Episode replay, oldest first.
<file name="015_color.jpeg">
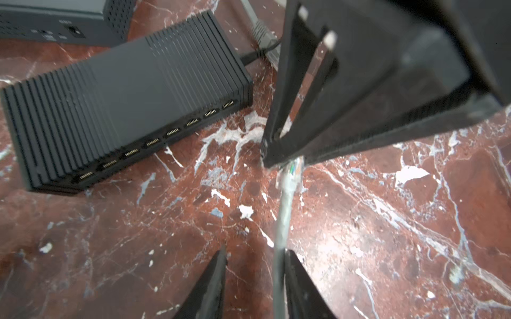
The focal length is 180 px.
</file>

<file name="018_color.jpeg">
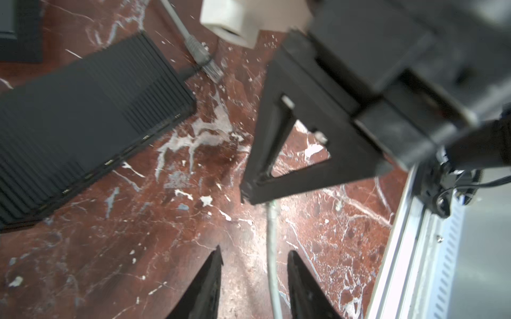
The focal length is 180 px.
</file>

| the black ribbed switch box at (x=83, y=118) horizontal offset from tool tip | Left: 11.4 centimeters |
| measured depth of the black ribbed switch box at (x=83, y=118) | 12.1 centimeters |
